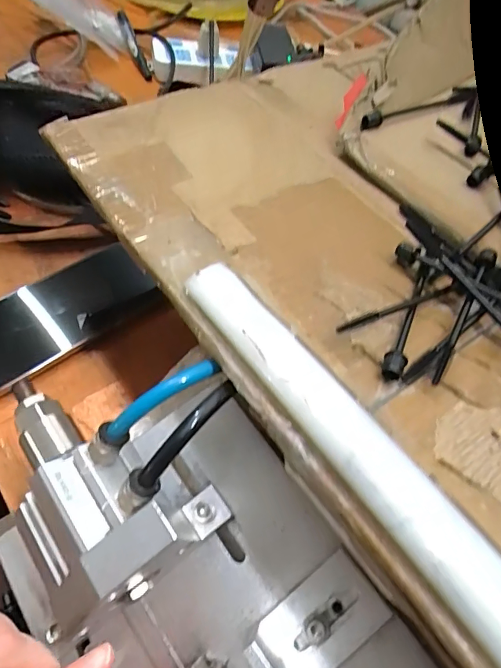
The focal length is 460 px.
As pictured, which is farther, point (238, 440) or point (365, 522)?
point (238, 440)

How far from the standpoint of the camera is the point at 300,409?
0.633ft

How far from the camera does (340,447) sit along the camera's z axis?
18.4 centimetres

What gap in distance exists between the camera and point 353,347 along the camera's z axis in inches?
9.08

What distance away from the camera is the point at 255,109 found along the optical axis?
1.172 ft

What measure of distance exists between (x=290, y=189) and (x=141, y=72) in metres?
0.447

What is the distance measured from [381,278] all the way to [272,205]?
83mm

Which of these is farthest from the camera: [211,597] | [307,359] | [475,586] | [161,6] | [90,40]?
[161,6]

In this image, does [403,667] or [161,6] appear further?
[161,6]

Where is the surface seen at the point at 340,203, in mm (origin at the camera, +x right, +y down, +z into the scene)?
(58, -85, 300)

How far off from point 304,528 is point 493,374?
0.127 metres

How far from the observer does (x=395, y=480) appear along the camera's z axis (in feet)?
0.581

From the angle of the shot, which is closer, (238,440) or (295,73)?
(238,440)

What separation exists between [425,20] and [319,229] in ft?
0.649

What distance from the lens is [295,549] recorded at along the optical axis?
0.812ft

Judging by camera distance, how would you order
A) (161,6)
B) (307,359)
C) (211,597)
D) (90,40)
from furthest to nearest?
1. (161,6)
2. (90,40)
3. (211,597)
4. (307,359)

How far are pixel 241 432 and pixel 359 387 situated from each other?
9.5cm

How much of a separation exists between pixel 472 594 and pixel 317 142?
0.960ft

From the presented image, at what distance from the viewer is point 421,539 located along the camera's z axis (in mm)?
167

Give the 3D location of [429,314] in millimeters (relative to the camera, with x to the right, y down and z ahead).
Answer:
(96, -10, 250)

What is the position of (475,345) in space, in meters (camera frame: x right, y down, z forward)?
(0.117, 0.006, 0.242)

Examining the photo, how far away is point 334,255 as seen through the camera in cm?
27.0

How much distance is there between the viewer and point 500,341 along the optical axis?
0.246 metres
